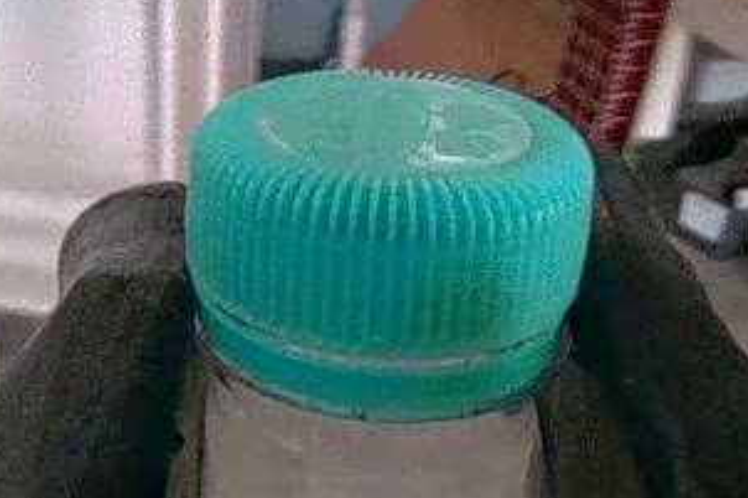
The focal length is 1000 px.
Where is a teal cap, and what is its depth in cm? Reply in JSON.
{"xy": [390, 224], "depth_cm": 6.4}
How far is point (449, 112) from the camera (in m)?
0.076
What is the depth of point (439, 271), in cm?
6.5
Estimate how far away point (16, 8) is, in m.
0.809
